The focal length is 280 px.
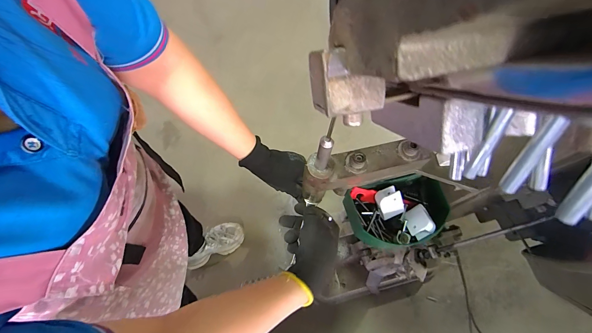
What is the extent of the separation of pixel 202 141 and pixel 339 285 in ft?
3.24

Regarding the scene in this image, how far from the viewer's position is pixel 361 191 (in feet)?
1.40

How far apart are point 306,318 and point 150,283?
829 mm

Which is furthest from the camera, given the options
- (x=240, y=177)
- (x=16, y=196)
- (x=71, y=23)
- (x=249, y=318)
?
(x=240, y=177)

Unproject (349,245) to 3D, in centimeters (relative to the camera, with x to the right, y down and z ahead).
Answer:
(21.4, 31.7, 111.4)

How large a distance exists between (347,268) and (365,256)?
0.297 feet

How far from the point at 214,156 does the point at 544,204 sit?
132.2 cm

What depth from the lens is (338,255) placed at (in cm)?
112.4

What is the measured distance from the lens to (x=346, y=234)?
1.08 metres

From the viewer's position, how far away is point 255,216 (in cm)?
129.6

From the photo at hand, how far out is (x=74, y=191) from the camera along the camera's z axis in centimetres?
20.6

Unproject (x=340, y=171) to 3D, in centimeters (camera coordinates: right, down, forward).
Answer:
(6.1, 0.7, 38.0)

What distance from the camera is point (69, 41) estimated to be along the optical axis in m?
0.21

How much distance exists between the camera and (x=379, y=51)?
0.205ft

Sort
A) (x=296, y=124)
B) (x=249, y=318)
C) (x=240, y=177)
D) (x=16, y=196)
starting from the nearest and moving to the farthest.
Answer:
1. (x=16, y=196)
2. (x=249, y=318)
3. (x=240, y=177)
4. (x=296, y=124)

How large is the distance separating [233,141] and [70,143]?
0.734 ft

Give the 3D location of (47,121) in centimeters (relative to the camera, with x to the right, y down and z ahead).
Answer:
(-17.0, -3.0, 19.0)

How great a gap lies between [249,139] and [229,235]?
2.700ft

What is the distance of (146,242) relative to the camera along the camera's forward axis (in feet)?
1.69

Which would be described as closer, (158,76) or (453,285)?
(158,76)

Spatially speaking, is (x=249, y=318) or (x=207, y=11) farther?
(x=207, y=11)

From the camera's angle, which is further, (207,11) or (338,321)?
(207,11)

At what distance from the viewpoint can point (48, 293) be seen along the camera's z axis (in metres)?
0.20
